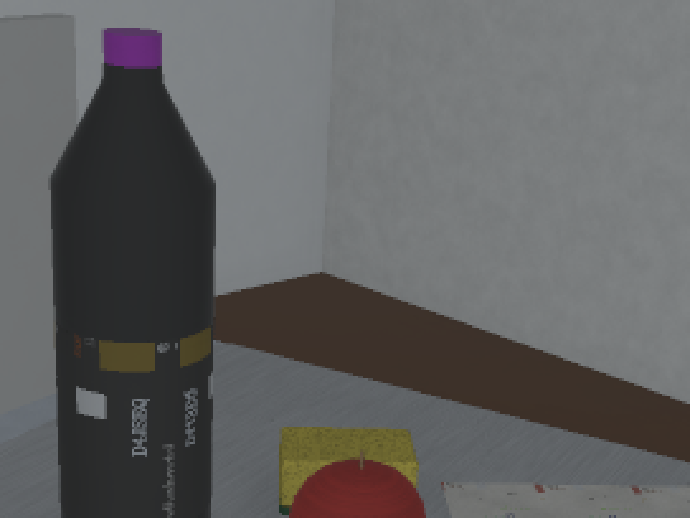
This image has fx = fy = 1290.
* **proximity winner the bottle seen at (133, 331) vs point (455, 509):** the bottle seen at (133, 331)
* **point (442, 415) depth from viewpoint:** 1021 millimetres
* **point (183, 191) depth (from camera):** 691 millimetres
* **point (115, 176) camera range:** 681 millimetres
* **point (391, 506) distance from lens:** 727 millimetres
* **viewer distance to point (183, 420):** 727 millimetres
